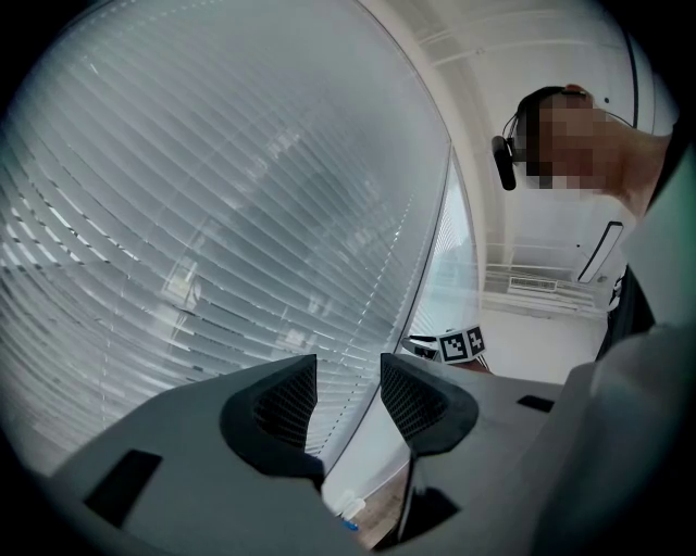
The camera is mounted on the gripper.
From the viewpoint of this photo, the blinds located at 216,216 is 13.6 centimeters away.
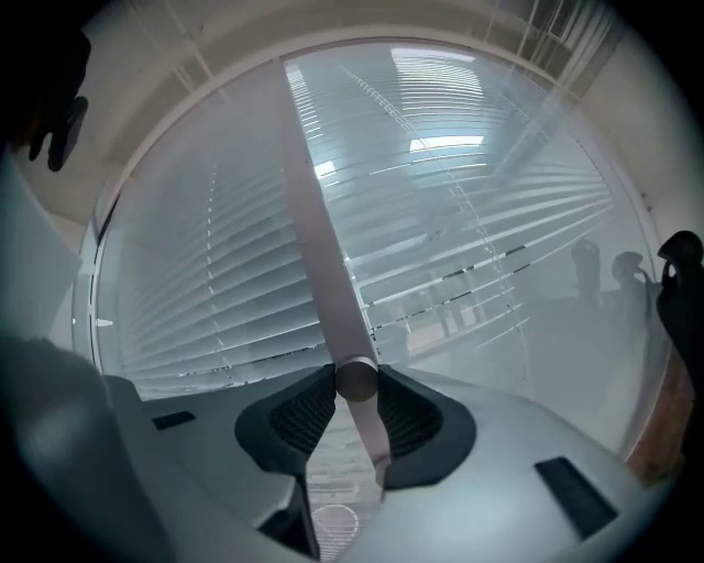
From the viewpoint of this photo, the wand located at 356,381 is 10.4 centimeters away.
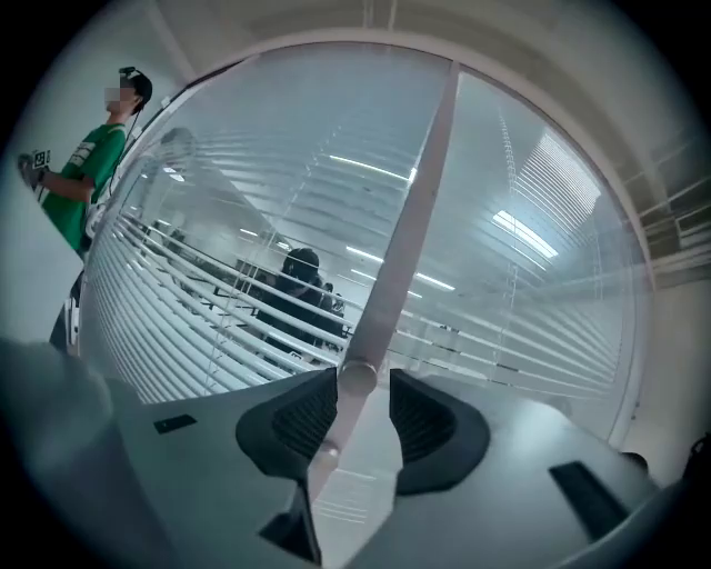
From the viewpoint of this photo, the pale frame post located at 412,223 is 12.2 centimeters away.
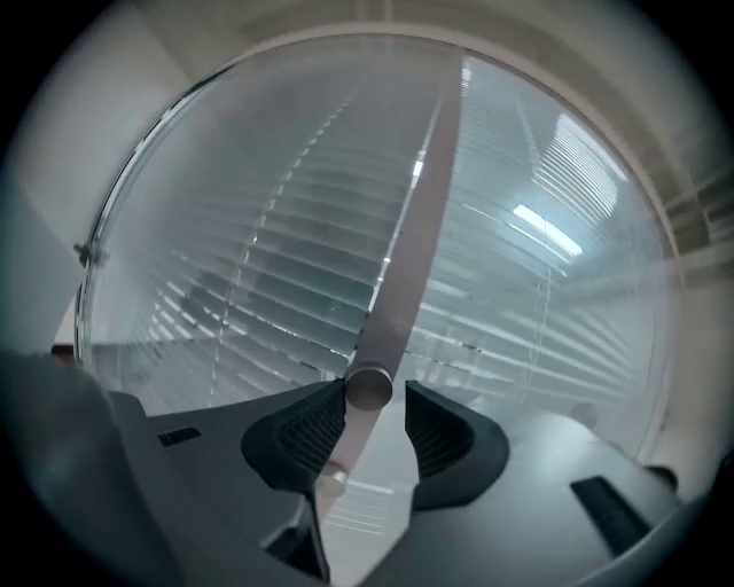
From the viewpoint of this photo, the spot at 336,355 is 17.0 centimeters away.
